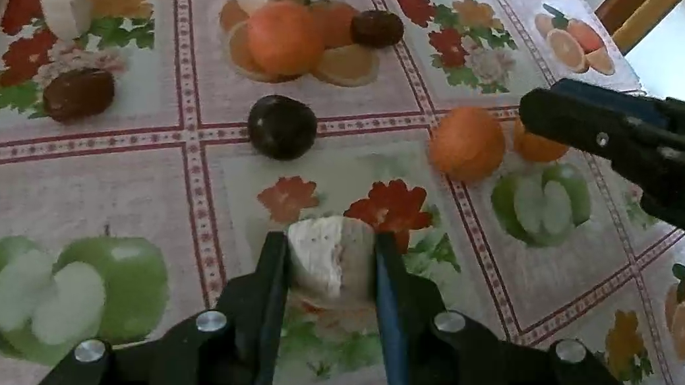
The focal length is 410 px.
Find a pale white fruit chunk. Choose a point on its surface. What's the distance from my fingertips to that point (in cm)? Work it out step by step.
Where the fingertips would meet: at (327, 244), depth: about 13.1 cm
Pale white fruit chunk: at (328, 256), depth: about 10.2 cm
Ahead = object depth - fingertip depth = 10.2 - 13.1 = -2.9 cm
Right of the fingertips: about 0.0 cm
Down from the fingertips: about -0.4 cm
Distance = sqrt(ahead^2 + right^2 + down^2) = sqrt((-2.9)^2 + 0.0^2 + (-0.4)^2) = 2.9 cm
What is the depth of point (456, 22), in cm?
26.0
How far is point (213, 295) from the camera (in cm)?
13.2
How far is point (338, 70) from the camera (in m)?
0.204
